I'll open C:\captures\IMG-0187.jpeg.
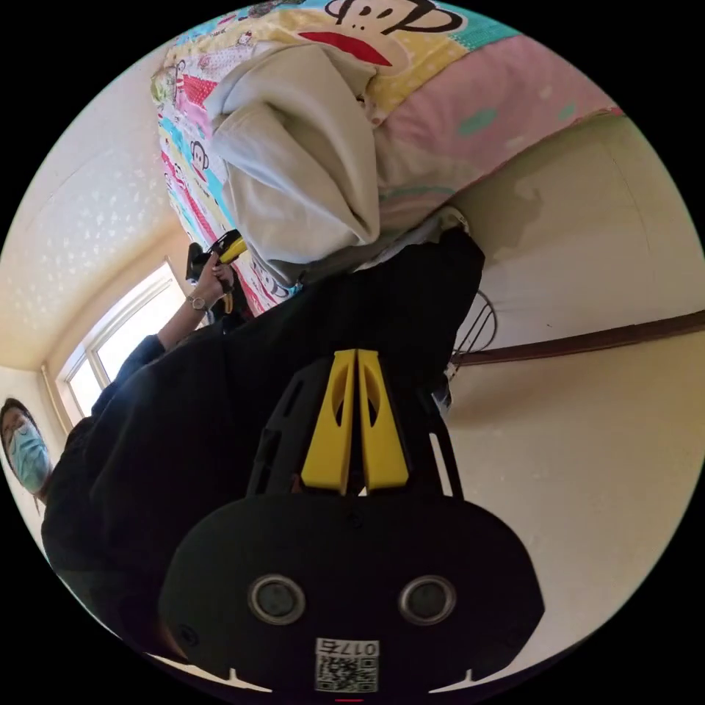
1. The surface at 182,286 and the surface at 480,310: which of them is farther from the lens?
The surface at 182,286.
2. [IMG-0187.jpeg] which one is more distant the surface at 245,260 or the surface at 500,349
The surface at 500,349.
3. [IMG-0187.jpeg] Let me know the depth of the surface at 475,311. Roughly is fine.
72 cm.
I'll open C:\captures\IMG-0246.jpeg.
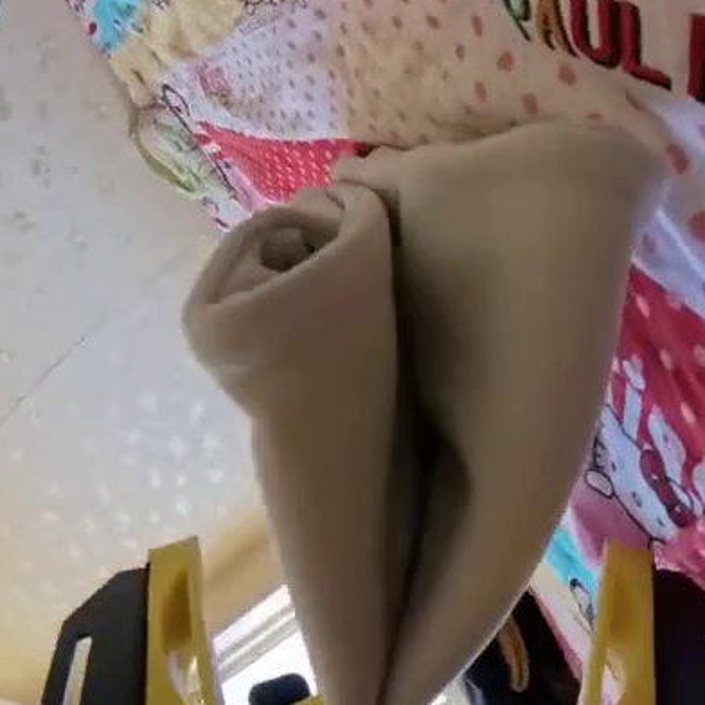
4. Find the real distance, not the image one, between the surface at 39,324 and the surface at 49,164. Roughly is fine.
51 cm.
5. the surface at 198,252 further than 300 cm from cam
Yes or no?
No.
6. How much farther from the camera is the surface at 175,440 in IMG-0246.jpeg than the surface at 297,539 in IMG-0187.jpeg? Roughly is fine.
195 cm.
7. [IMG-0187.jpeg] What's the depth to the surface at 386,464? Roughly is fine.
6 cm.
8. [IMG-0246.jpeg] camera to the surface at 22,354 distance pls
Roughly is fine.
153 cm.
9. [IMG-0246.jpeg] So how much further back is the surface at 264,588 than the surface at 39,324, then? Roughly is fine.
72 cm.
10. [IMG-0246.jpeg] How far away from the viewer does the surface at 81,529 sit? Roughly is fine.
196 cm.
